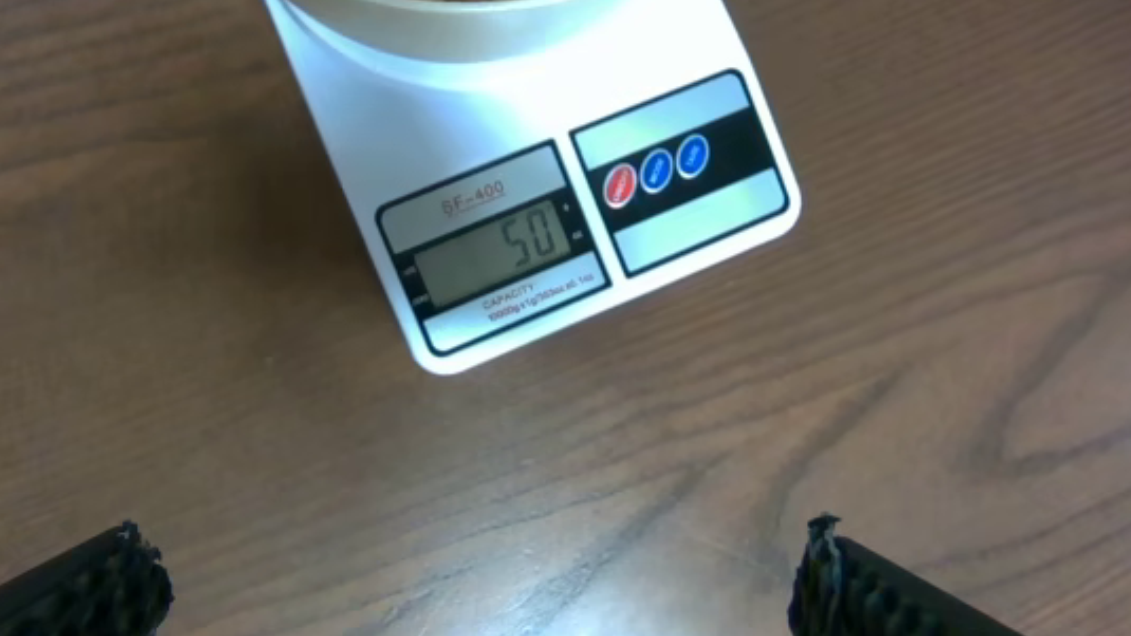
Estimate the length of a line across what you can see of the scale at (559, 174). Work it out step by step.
True span ≈ 15.0 cm
Edges: (341, 185), (732, 23)
Apparent span = sqrt((732 - 341)^2 + (185 - 23)^2) = 423 px
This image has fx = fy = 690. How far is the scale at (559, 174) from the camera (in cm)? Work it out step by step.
Depth = focal length * true span / apparent span = 690 * 15.0 / 423 = 24.5 cm
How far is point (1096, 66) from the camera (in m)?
0.273
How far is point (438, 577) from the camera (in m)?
0.241
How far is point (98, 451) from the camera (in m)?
0.238
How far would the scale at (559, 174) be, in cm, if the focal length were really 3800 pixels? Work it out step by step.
Depth = focal length * true span / apparent span = 3800 * 15.0 / 423 = 134.8 cm
